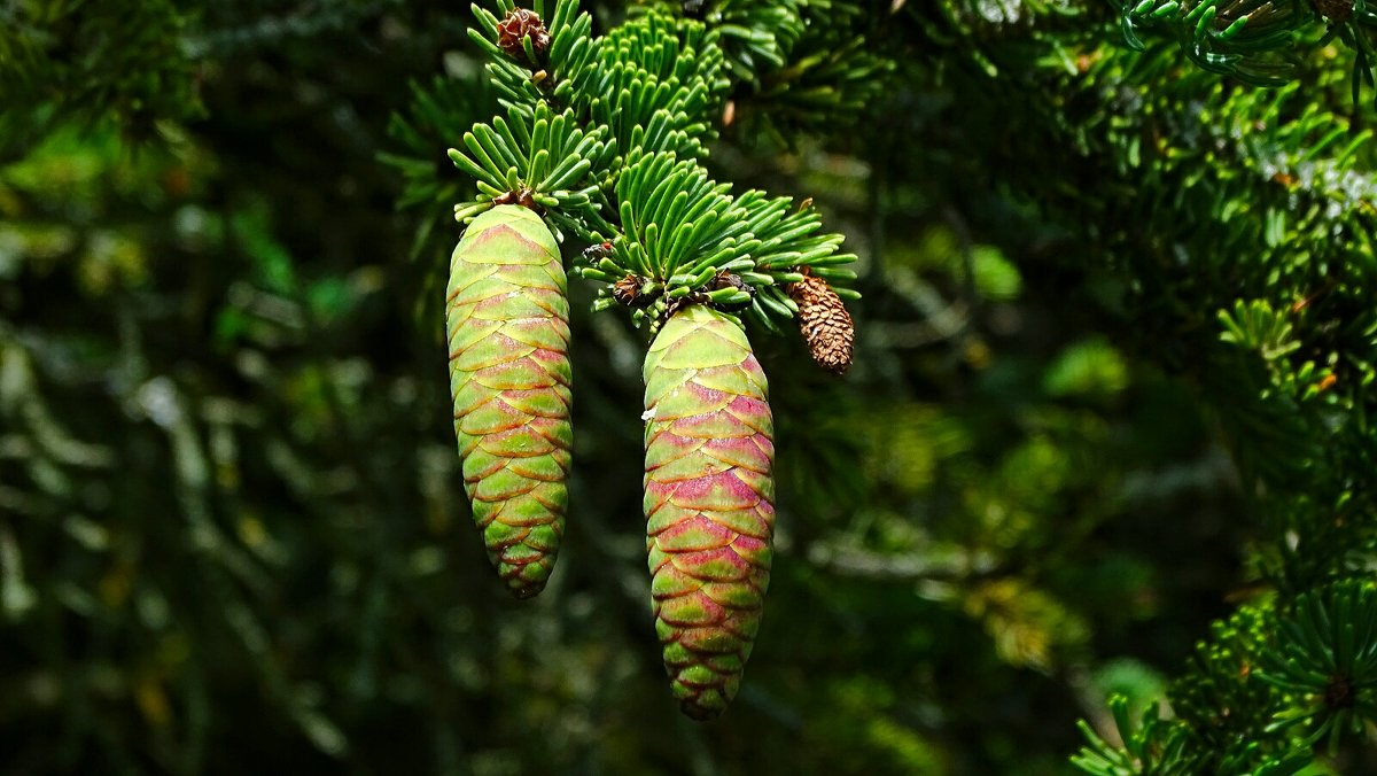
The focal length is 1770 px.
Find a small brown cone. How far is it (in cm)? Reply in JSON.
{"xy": [824, 323], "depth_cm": 35.8}
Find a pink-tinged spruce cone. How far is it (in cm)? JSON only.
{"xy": [707, 505], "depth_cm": 33.1}
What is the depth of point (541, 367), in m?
0.34
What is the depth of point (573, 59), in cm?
36.9
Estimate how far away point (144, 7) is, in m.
0.45
